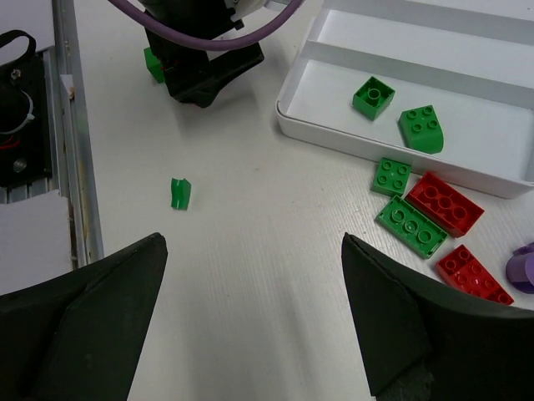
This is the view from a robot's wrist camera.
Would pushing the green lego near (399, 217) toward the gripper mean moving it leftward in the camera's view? yes
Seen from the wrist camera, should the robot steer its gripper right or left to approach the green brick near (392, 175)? right
